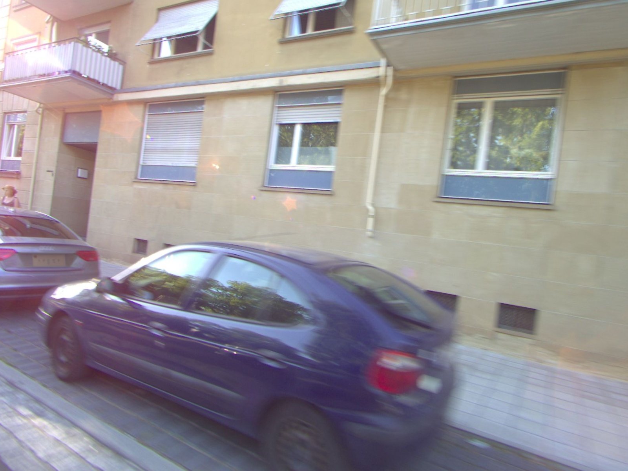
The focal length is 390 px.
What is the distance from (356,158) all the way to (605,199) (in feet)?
13.6

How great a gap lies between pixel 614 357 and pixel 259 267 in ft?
18.3

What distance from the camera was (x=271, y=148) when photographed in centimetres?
889

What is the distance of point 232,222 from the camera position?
9176mm

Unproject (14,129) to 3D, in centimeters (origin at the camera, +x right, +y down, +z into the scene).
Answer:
(-1120, -381, 1516)

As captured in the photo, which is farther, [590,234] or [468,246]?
[468,246]

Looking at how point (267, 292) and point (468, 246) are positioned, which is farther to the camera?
point (468, 246)

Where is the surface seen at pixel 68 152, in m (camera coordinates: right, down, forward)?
(-8.25, -2.67, 13.52)

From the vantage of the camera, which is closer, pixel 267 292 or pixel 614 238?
pixel 267 292

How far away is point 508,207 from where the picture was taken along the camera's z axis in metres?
6.16

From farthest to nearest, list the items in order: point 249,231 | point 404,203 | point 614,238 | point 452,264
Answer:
point 249,231, point 404,203, point 452,264, point 614,238

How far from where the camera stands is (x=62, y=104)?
12.8 meters

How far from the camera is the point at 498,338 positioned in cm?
612

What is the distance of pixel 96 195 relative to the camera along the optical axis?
1195 cm

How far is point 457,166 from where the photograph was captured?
7138 millimetres

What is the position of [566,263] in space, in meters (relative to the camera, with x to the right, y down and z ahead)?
(3.84, 0.42, 5.71)

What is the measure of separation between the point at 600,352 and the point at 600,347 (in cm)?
7

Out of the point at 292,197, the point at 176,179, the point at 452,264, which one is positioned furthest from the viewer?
the point at 176,179

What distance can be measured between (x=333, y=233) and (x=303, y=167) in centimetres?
169

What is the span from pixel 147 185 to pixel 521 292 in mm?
9449

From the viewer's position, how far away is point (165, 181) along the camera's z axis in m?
10.6

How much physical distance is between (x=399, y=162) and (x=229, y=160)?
13.8 ft

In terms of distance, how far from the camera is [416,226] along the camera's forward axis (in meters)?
6.93
